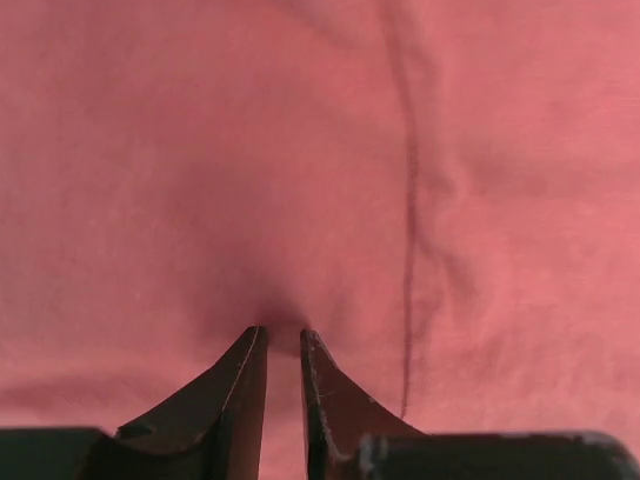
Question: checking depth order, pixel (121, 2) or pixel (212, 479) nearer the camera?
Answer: Looks like pixel (212, 479).

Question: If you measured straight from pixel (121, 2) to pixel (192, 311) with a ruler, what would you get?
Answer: Best guess: 9.3 cm.

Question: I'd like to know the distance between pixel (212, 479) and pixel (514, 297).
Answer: approx 13.1 cm

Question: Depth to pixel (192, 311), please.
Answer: Estimated at 15.5 cm.

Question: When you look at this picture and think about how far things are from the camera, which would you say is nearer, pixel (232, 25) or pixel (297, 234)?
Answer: That would be pixel (232, 25).

